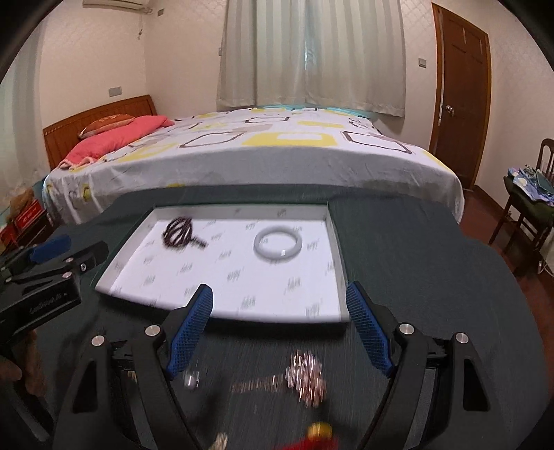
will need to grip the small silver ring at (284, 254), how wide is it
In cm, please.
6.9
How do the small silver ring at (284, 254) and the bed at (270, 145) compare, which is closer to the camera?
small silver ring
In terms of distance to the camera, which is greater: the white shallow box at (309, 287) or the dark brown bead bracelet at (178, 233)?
dark brown bead bracelet
